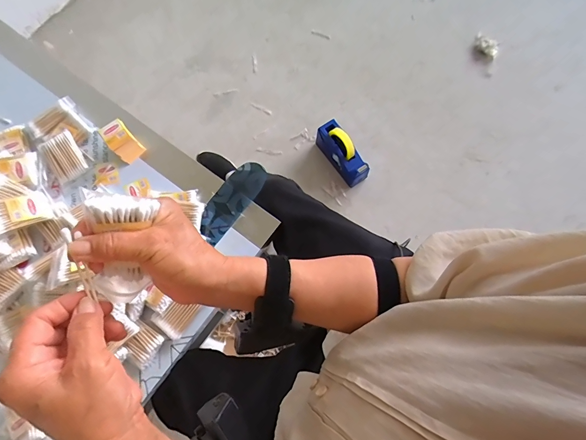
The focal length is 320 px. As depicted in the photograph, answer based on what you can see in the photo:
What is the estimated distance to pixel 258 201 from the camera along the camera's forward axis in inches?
21.80

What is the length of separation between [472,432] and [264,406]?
0.338m

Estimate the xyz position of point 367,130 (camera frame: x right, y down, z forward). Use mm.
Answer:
(255, -308, 1090)

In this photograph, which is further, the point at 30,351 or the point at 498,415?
the point at 30,351

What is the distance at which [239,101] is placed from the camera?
1.131 m

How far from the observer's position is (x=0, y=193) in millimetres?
502

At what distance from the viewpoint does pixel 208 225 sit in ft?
1.777

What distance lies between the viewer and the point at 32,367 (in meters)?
0.206

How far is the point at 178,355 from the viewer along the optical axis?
49.9 cm

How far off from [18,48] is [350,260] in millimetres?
800

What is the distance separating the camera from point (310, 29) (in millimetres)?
1201

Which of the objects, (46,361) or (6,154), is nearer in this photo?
(46,361)

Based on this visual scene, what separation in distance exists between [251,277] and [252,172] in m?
0.326

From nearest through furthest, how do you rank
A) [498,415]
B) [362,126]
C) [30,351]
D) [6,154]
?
[498,415], [30,351], [6,154], [362,126]

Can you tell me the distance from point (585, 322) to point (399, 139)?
0.945 m

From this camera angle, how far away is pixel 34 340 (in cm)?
21.7

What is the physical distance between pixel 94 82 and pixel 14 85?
0.559 m

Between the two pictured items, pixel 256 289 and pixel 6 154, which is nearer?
pixel 256 289

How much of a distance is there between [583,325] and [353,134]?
1023 millimetres

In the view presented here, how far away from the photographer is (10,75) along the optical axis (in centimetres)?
62.6

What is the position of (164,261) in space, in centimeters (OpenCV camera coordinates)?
(-9.9, 3.2, 24.4)

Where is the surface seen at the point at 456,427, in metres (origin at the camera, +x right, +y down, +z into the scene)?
(0.092, 0.116, 0.178)

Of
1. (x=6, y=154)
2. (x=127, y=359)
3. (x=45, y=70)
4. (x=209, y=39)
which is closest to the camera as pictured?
(x=127, y=359)
